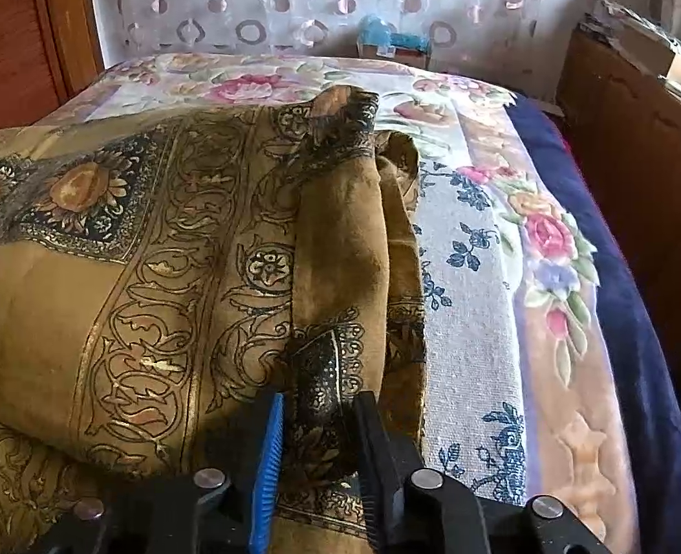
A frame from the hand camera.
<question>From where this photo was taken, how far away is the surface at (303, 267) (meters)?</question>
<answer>0.140 m</answer>
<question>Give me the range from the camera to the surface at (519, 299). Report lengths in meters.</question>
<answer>0.468 m</answer>
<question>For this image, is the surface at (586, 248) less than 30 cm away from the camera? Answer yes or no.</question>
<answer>No</answer>
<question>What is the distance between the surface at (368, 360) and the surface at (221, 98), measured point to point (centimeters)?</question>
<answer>91.5 cm</answer>
